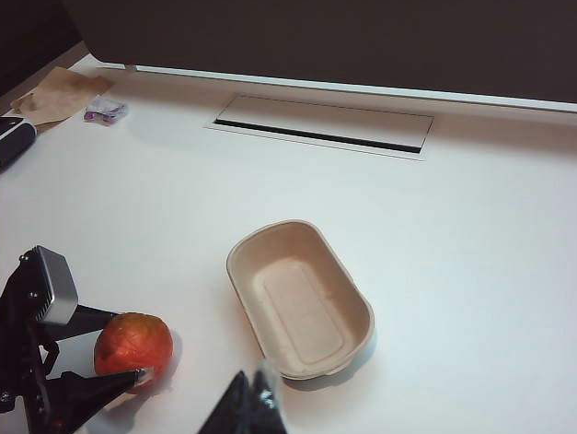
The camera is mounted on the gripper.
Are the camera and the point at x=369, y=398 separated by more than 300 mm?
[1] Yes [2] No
[1]

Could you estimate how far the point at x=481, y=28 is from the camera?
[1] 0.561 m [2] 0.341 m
[1]

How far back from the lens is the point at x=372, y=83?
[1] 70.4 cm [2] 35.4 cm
[1]

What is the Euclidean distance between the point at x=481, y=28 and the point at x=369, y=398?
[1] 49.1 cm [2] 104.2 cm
[1]

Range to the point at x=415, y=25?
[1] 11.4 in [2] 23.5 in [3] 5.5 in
[2]

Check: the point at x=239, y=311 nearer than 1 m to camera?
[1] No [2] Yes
[2]

